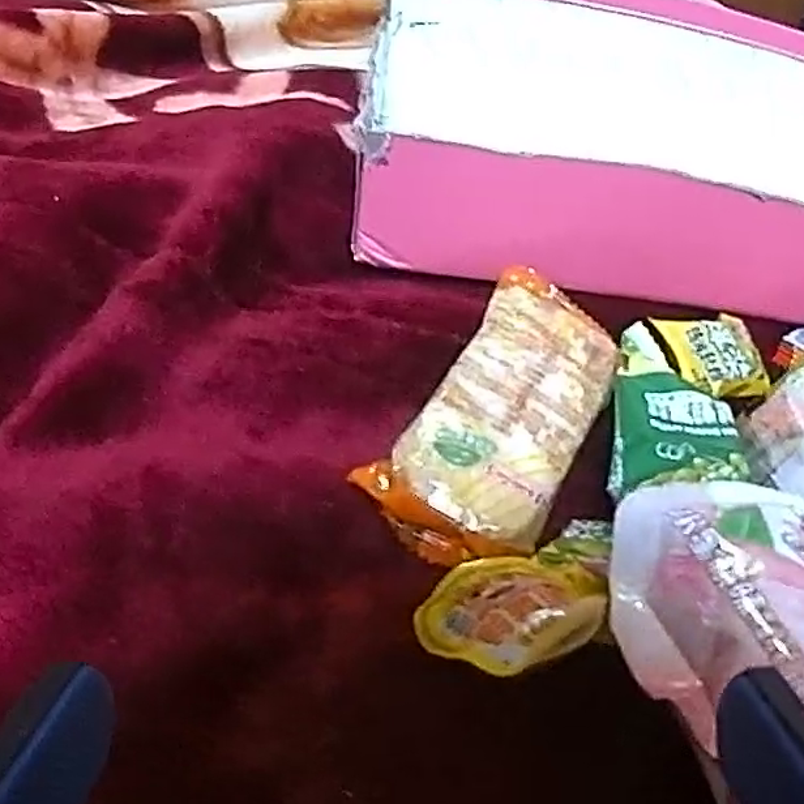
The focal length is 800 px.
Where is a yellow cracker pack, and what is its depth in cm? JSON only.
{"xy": [508, 418], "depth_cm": 20.1}
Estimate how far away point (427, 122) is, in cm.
38.0
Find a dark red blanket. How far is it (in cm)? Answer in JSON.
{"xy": [51, 405], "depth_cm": 19.3}
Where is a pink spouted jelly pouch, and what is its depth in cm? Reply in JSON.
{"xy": [769, 614], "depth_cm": 13.1}
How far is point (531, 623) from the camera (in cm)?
15.0
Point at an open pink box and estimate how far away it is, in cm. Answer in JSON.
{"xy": [651, 209], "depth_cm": 23.7}
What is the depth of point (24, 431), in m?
0.186
